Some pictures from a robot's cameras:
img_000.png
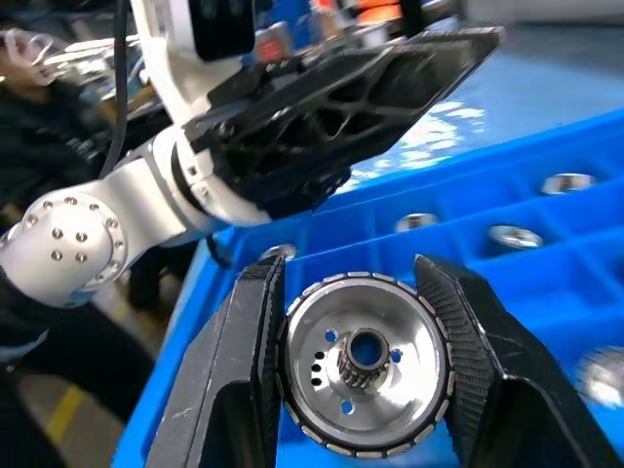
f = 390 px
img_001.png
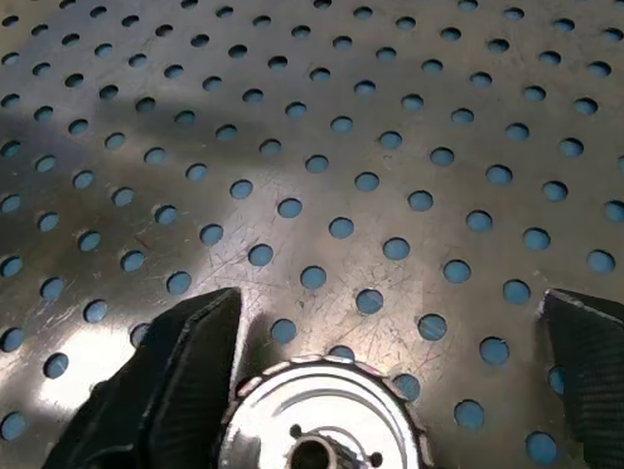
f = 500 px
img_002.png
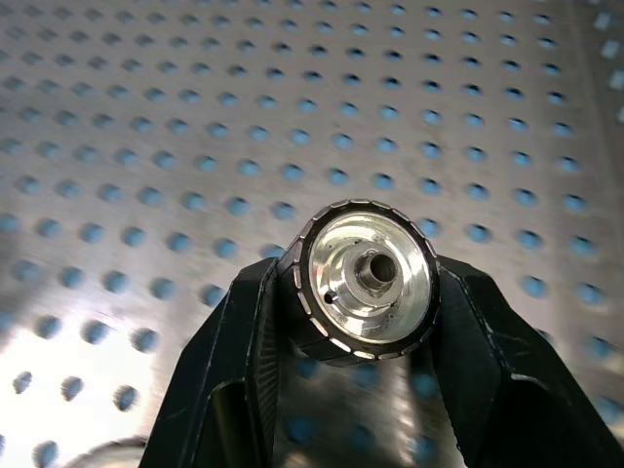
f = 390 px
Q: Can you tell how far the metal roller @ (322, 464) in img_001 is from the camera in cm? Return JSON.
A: {"estimate_cm": 7.9}
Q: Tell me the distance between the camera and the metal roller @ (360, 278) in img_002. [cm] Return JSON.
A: {"estimate_cm": 8.7}
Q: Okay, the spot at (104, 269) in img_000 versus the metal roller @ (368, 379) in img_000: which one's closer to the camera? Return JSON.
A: {"estimate": "metal roller @ (368, 379) in img_000"}
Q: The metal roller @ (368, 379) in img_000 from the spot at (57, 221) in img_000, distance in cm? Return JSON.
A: {"estimate_cm": 17.0}
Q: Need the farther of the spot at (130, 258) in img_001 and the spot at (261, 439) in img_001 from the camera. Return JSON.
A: {"estimate": "spot at (130, 258) in img_001"}
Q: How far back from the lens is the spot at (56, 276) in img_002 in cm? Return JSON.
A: {"estimate_cm": 11.9}
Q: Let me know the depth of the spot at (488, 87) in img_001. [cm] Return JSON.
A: {"estimate_cm": 13.7}
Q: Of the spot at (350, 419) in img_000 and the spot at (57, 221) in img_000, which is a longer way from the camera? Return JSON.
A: {"estimate": "spot at (57, 221) in img_000"}
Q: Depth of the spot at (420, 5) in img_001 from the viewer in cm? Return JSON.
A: {"estimate_cm": 15.7}
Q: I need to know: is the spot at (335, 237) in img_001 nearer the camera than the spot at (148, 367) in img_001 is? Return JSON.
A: {"estimate": false}
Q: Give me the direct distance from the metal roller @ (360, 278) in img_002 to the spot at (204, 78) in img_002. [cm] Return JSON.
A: {"estimate_cm": 11.3}
